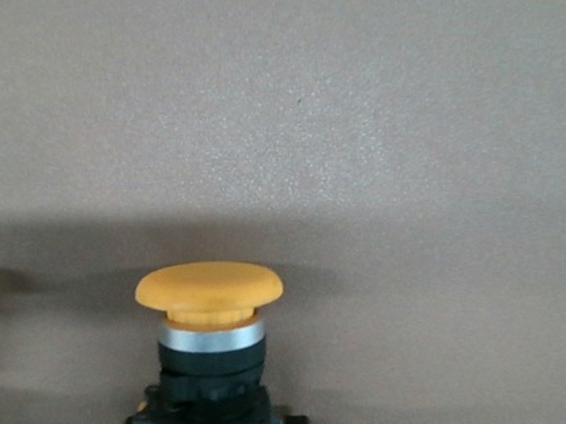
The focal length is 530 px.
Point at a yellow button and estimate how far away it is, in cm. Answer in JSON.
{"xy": [202, 294], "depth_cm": 13.8}
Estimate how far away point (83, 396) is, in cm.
16.0
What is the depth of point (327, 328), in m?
0.16
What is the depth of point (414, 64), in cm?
15.5
